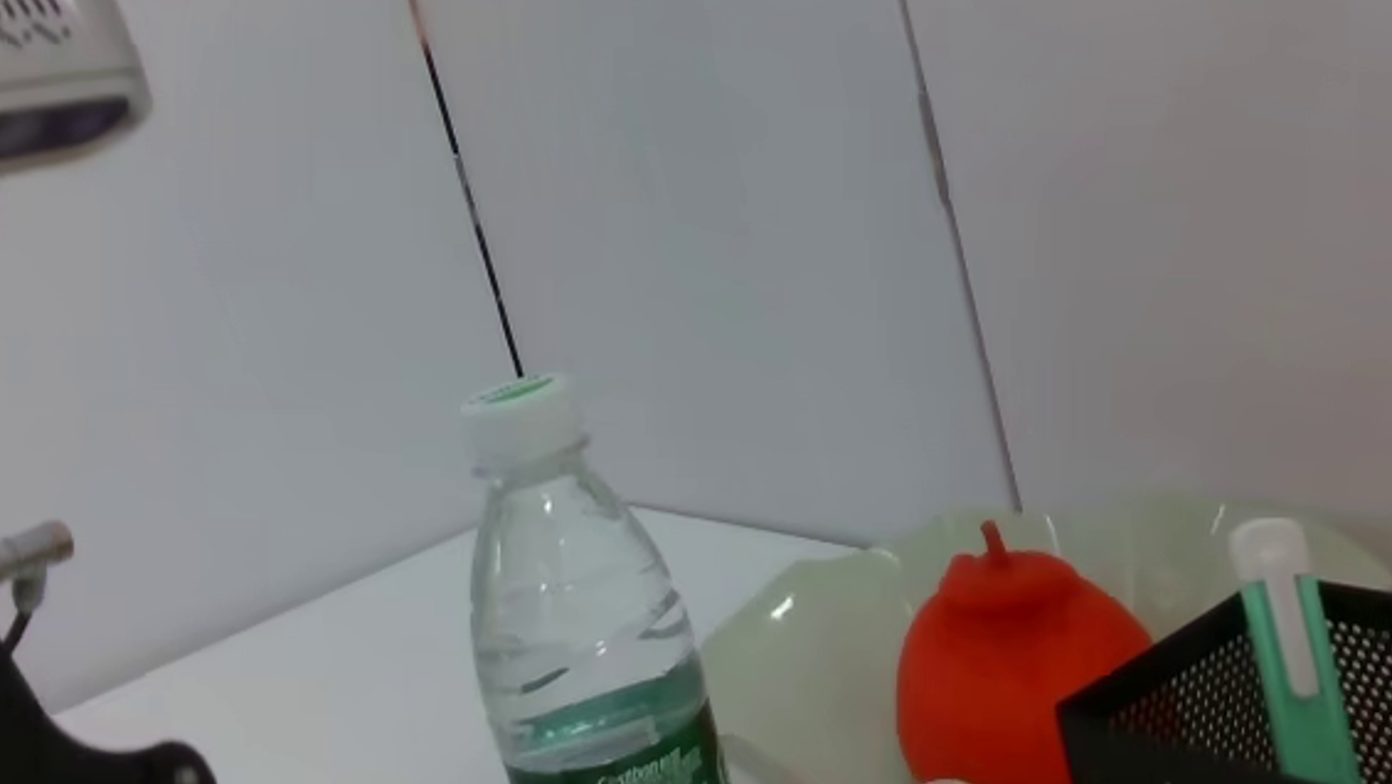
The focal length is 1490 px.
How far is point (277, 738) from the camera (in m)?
0.695
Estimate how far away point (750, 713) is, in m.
0.498
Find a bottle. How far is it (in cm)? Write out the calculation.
Location: (585, 654)
Edges: (480, 684), (690, 631)
Apparent span = √((690 − 480)² + (684 − 631)²) = 217 px
True span ≈ 5.8 cm
Depth = focal length × true span ÷ apparent span = 1490 × 5.8 ÷ 217 = 39.8 cm
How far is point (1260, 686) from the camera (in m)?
0.328
